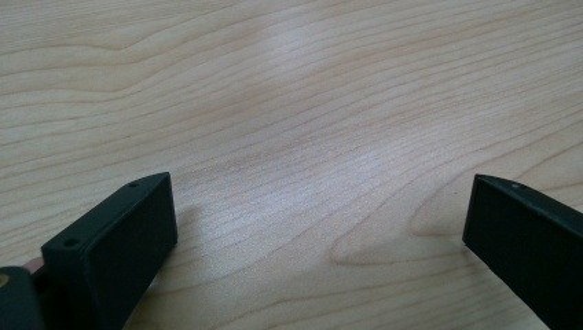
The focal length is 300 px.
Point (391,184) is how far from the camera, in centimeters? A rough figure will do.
Estimated at 11 cm.

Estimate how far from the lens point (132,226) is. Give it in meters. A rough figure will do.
Depth: 0.07 m.

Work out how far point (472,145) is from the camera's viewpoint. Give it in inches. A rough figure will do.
Roughly 5 in.

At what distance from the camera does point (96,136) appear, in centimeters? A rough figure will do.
Roughly 11 cm from the viewpoint.

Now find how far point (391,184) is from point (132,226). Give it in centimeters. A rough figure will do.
8 cm or so.

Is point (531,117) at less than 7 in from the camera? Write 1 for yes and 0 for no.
1

